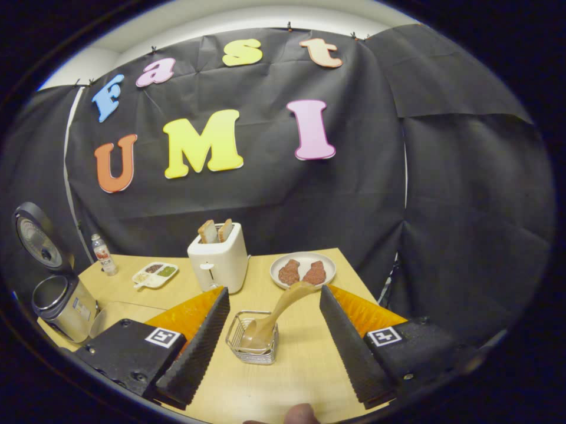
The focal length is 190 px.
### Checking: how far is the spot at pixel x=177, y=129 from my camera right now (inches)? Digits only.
26.5

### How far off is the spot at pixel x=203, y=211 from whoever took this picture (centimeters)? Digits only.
73.9

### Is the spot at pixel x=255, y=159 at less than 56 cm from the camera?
no

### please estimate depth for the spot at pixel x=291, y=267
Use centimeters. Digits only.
57.2

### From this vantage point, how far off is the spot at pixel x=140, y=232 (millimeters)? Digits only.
717

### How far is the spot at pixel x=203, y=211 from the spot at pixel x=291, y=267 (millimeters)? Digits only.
446

